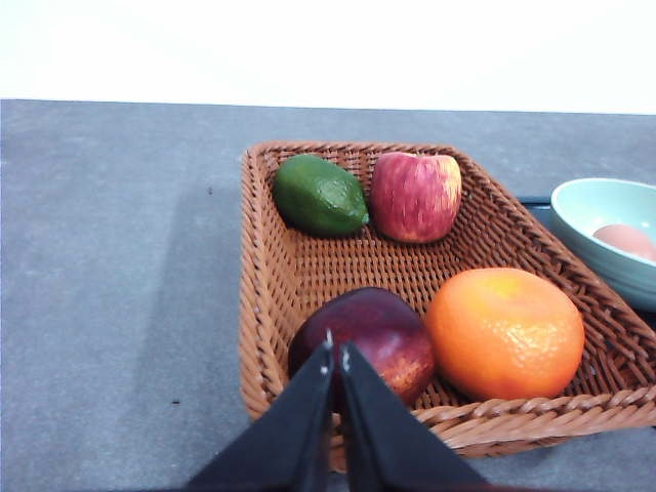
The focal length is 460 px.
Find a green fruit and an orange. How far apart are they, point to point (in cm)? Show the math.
Green fruit: pixel (318, 195), depth ≈ 34.8 cm
Orange: pixel (504, 328), depth ≈ 21.7 cm
Gap in the image plane ≈ 12.0 cm
Depth gap = 34.8 - 21.7 = 13.1 cm
Distance = √(gap in the image plane² + depth gap²) = √(12.0² + 13.1²) = 17.8 cm
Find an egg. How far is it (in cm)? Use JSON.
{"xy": [622, 236], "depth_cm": 37.8}
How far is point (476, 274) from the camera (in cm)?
25.3
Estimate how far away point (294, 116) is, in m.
0.68
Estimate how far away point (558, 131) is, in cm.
70.9
